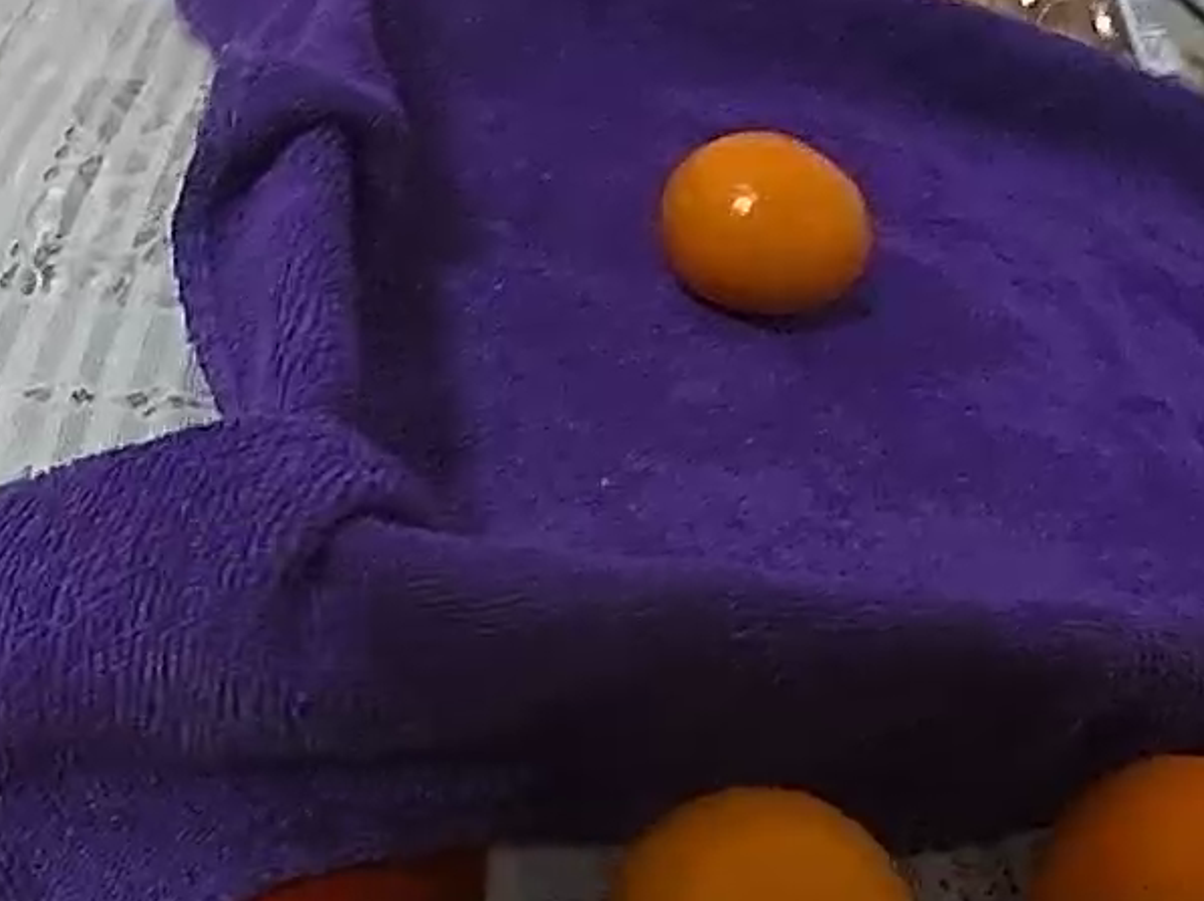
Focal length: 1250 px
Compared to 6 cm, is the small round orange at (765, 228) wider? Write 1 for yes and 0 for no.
0
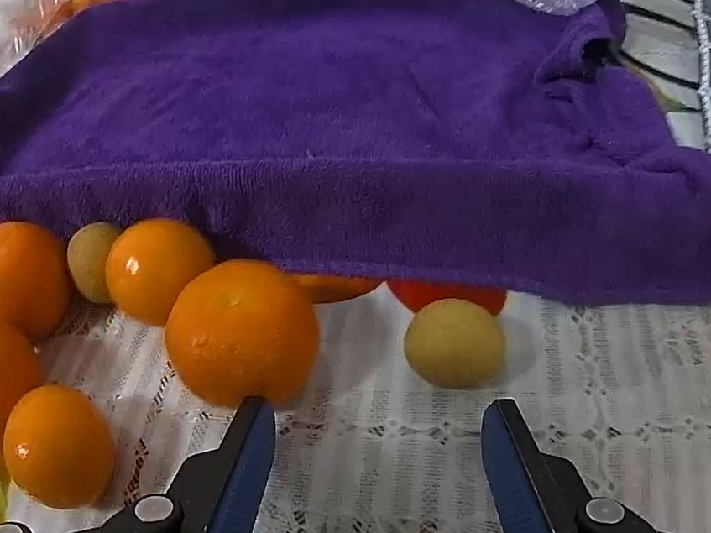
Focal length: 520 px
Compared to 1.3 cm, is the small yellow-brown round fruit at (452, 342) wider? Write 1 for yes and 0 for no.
1
